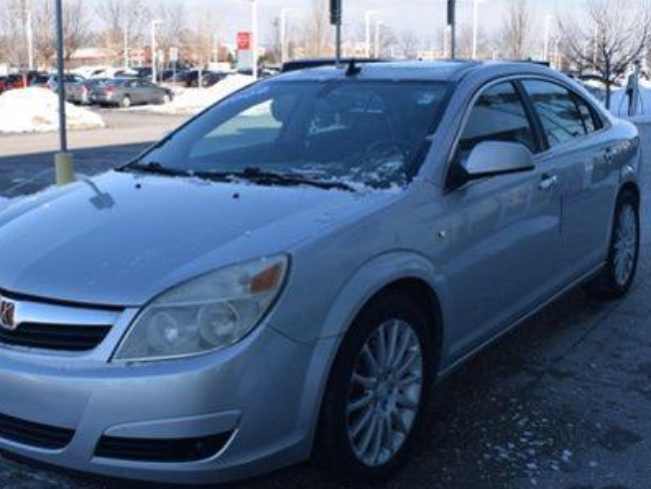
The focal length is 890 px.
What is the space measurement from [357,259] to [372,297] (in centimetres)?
15

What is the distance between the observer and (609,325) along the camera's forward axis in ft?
18.0

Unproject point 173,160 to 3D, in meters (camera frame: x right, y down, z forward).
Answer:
(-0.76, -0.42, 4.38)

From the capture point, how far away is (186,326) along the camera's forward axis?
2.77m

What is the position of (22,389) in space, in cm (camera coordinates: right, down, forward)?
(-98, 47, 282)

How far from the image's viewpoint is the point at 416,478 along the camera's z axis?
11.7ft

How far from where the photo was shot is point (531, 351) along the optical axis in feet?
16.5

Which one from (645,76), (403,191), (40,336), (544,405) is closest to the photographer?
(40,336)

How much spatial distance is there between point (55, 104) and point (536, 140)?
2585 centimetres

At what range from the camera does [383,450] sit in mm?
3436

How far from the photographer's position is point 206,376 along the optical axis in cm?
271

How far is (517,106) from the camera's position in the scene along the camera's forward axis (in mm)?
4630

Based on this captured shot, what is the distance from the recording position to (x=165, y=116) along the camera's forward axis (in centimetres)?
3404

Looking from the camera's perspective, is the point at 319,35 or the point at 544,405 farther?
the point at 319,35

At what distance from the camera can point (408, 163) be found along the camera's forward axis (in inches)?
148

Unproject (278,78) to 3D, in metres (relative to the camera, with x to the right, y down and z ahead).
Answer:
(-0.26, -0.91, 4.84)

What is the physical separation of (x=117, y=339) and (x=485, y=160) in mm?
1769

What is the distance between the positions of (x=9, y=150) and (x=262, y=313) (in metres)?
17.7

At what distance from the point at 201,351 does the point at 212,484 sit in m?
0.43

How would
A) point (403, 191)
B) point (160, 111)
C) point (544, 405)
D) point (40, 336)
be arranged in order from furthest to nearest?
point (160, 111), point (544, 405), point (403, 191), point (40, 336)

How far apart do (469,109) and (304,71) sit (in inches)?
45.4

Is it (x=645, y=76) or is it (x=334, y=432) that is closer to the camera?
(x=334, y=432)

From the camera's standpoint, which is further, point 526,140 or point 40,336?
point 526,140
